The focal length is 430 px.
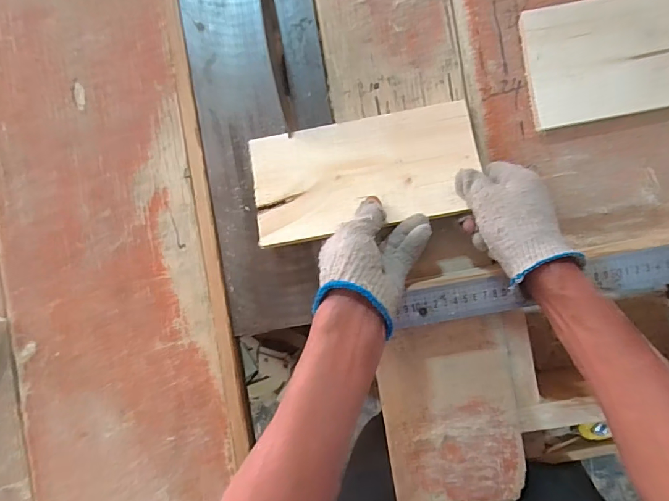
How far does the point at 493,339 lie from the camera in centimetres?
47.0

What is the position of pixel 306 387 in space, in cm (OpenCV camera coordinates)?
(-2.1, 10.5, 33.4)

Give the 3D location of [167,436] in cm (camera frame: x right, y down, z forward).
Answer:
(-18.7, 21.0, 49.9)

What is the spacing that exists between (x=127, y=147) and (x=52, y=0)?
188mm

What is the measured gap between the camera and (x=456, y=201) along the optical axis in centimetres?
42.9

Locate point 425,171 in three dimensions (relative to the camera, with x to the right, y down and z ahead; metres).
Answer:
(0.095, -0.083, 0.444)

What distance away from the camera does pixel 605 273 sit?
408mm

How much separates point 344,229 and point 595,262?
0.250 m

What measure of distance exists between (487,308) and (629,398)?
0.464 feet

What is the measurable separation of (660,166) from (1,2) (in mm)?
763

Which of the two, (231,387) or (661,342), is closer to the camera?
(231,387)

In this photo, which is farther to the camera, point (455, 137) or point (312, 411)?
point (455, 137)

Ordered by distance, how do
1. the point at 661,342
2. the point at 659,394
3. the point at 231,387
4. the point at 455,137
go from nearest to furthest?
1. the point at 659,394
2. the point at 455,137
3. the point at 231,387
4. the point at 661,342

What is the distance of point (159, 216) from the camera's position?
0.504 m

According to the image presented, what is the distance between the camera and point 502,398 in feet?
1.522

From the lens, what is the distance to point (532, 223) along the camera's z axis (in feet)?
1.191

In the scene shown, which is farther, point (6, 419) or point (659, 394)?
point (6, 419)

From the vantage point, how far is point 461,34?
461 mm

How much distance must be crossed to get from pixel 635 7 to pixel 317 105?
347 mm

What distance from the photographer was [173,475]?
1.632ft

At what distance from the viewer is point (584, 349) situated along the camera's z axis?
0.340 meters

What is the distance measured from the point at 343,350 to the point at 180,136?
1.045ft

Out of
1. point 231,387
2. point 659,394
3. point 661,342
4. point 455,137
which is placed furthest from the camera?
point 661,342
